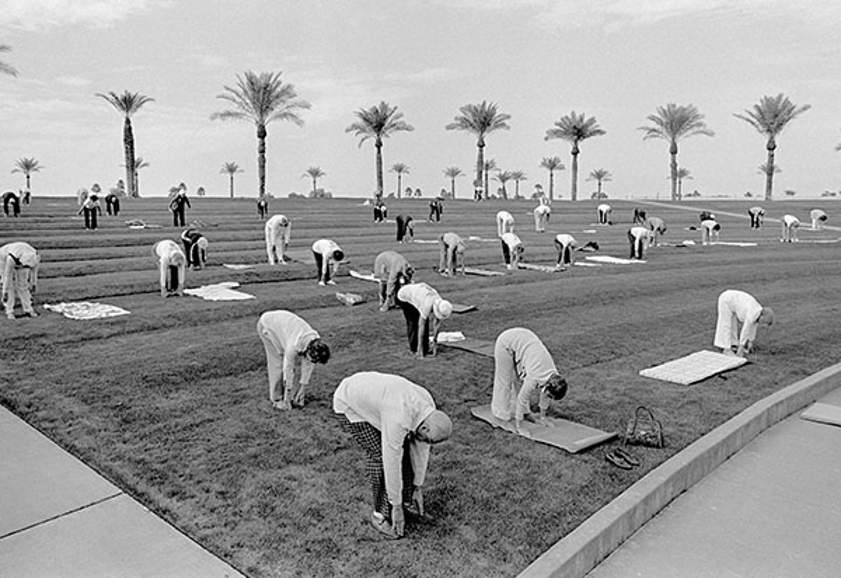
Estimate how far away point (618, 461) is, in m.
7.984
